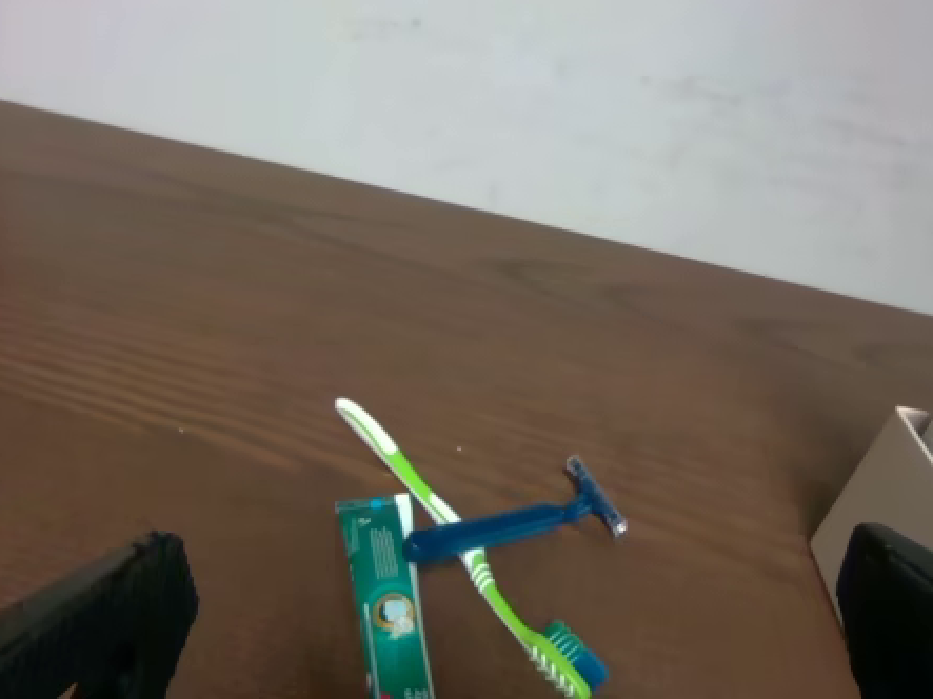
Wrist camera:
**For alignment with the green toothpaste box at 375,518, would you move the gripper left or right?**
left

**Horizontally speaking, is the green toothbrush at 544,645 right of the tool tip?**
yes

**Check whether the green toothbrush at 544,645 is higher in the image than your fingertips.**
no

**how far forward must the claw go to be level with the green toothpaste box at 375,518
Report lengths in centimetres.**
15.5

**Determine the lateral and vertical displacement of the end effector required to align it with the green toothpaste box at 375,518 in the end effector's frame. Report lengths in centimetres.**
5.3 to the left; 13.2 down

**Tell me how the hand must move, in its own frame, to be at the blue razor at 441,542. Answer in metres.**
0.024 to the left; 0.136 down; 0.145 forward

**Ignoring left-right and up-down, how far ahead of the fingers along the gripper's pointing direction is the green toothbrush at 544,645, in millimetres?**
108

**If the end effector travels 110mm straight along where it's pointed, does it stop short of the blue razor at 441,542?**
yes

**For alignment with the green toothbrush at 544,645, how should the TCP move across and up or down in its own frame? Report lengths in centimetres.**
1.7 to the right; 15.2 down

